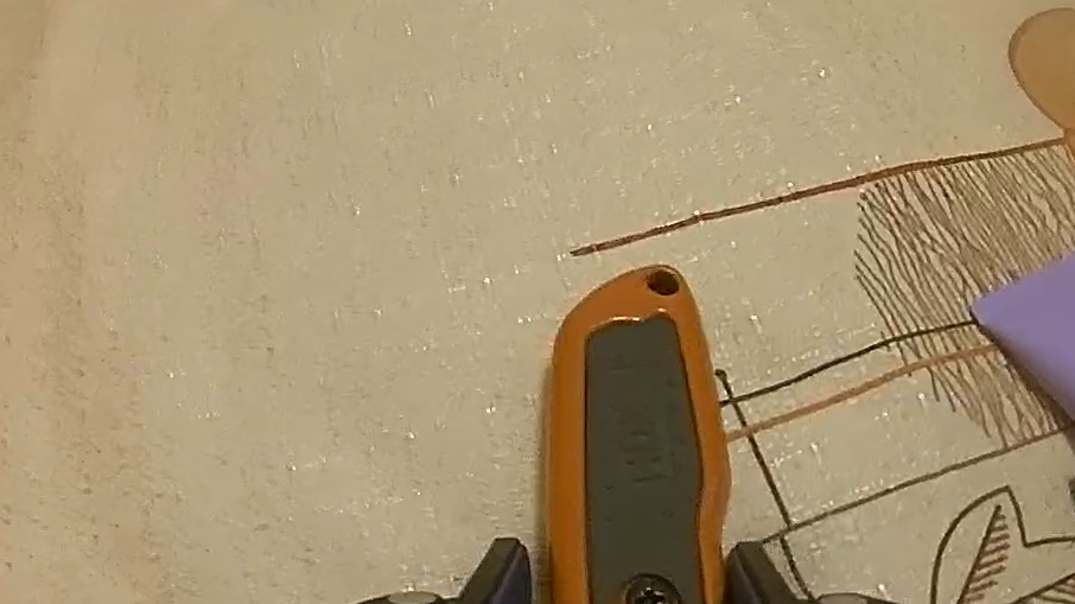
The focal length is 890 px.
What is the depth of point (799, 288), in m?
0.201
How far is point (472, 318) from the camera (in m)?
0.197
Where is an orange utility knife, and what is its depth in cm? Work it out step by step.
Location: (640, 458)
Edge pixels: (548, 538), (722, 537)
Apparent size = sqrt((722 - 548)^2 + (538 - 537)^2) = 174 px
Physical size ≈ 2.9 cm
Distance = focal length * physical size / apparent size = 890 * 2.9 / 174 = 14.8 cm
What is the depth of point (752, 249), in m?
0.207
